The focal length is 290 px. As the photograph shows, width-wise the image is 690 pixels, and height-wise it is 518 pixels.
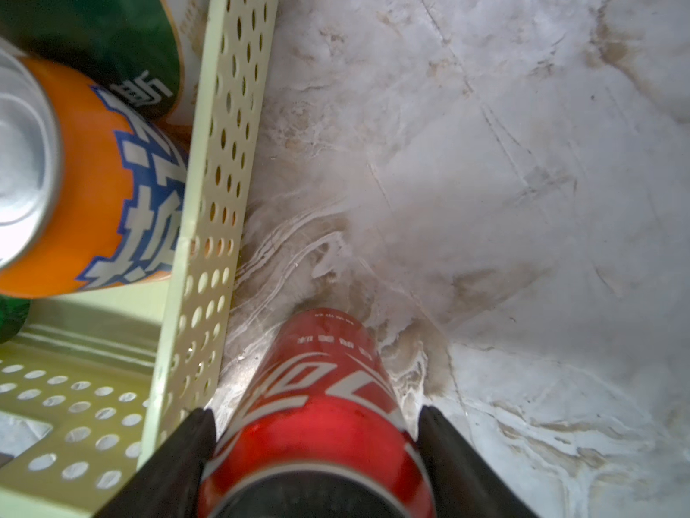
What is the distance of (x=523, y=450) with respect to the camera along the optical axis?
183 mm

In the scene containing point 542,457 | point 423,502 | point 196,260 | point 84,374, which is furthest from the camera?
point 542,457

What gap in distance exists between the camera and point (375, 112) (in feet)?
0.580

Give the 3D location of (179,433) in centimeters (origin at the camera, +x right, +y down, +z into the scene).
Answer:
(-4.6, 4.5, 7.6)

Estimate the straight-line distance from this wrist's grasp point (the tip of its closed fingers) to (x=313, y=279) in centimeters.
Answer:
9.3

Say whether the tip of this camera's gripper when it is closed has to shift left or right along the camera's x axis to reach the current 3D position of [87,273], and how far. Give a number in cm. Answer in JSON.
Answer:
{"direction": "left", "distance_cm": 6.3}

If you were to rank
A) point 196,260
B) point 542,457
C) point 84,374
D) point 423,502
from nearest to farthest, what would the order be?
point 423,502, point 196,260, point 84,374, point 542,457

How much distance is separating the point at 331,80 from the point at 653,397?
0.253 metres

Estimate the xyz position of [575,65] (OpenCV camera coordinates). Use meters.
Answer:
(0.130, -0.103, 0.179)

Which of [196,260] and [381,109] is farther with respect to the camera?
[381,109]

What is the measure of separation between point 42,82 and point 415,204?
0.163 m

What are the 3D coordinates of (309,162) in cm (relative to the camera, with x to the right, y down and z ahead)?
(-2.2, -5.6, 17.7)

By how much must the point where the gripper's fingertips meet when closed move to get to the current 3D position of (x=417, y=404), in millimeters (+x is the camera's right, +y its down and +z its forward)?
(52, 31, 86)

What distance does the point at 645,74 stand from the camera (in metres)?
0.179

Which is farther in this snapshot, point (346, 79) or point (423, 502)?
point (346, 79)

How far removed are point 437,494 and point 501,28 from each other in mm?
217

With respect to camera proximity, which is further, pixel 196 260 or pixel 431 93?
pixel 431 93

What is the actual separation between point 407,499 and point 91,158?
0.109 metres

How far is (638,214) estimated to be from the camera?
0.181 m

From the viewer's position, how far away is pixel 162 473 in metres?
0.064

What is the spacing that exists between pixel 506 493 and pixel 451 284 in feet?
0.400

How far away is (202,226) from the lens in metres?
0.102

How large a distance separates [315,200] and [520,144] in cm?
12.3

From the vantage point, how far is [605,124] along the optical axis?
180 mm

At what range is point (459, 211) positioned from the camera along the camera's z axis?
0.179 meters

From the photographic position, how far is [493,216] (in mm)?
180

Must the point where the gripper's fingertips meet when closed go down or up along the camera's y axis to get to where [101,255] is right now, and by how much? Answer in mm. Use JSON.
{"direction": "up", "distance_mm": 51}
